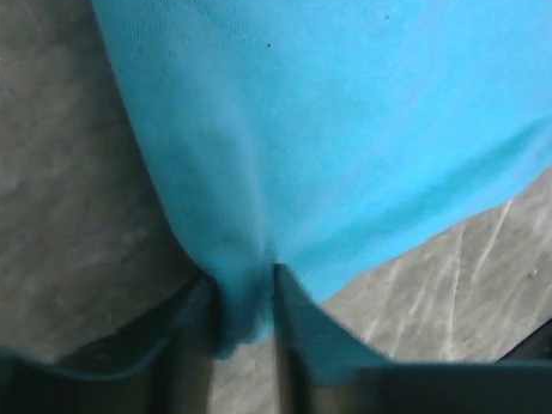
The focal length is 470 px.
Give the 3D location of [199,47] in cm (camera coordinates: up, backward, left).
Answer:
(3.9, -11.4, 1.9)

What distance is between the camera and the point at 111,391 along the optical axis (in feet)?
0.210

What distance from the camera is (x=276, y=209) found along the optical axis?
0.151 metres

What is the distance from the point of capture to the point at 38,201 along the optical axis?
4.36 inches

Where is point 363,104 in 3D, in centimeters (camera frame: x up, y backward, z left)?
(3.3, -15.4, -2.8)

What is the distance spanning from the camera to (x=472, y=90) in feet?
0.612

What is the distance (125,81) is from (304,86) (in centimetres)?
5.3

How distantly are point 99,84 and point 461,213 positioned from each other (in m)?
0.174

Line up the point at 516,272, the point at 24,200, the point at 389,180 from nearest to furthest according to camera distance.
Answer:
the point at 24,200
the point at 389,180
the point at 516,272

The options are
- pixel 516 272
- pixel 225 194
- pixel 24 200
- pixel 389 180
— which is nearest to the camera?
pixel 24 200

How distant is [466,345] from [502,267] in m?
0.056

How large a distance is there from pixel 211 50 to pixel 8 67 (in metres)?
0.046

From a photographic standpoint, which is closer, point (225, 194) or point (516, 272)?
point (225, 194)

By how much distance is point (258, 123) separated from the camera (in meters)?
0.134

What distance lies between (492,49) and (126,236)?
15.3cm

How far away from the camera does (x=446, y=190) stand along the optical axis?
20.7 cm

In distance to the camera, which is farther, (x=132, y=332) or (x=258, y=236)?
(x=258, y=236)

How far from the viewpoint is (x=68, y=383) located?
0.050 metres

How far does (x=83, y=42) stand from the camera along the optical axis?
0.104 meters

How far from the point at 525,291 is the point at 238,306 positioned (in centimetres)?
26.1

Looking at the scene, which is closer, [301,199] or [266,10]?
[266,10]

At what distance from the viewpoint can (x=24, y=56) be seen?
0.098 meters

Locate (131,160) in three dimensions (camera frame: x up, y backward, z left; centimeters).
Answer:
(1.2, -12.1, 3.8)
